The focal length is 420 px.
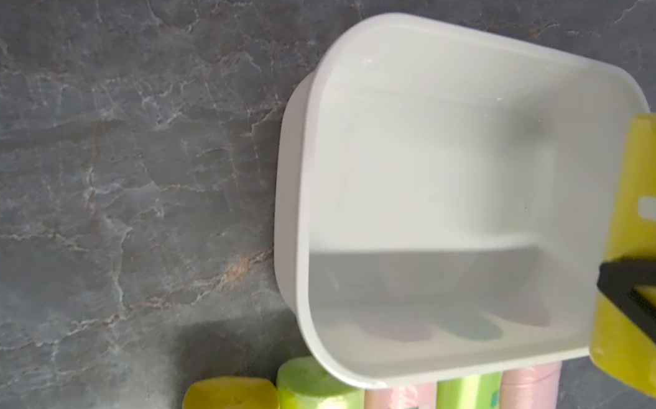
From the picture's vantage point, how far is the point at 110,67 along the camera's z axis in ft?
0.638

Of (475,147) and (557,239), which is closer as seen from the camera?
(475,147)

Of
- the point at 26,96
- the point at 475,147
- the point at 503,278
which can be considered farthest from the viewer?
the point at 503,278

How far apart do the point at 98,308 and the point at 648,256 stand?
264 mm

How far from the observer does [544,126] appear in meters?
0.331

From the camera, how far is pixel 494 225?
12.53 inches

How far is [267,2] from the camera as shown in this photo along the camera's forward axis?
22.9 cm

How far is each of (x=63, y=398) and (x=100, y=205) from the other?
0.092 metres

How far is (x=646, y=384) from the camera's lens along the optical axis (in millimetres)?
219

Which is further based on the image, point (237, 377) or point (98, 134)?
point (237, 377)

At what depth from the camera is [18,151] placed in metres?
0.179

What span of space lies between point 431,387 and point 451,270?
81mm

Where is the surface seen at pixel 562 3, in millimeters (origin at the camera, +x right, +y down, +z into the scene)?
(175, -144, 338)

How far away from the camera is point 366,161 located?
0.872 feet

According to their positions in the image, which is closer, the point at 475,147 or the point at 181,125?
the point at 181,125

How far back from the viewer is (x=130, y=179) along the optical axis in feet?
0.666

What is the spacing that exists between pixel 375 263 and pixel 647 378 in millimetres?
141

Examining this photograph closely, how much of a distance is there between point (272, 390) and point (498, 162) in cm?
21.4

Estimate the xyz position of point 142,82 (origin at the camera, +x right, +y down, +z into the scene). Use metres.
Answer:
(-0.094, -0.058, 0.202)

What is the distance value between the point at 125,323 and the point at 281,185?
0.345 feet

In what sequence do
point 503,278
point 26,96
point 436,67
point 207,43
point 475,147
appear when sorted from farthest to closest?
point 503,278 > point 475,147 > point 436,67 > point 207,43 > point 26,96

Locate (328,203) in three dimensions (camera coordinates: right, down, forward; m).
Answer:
(-0.001, -0.001, 0.256)

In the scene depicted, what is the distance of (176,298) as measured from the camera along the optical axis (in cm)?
21.8
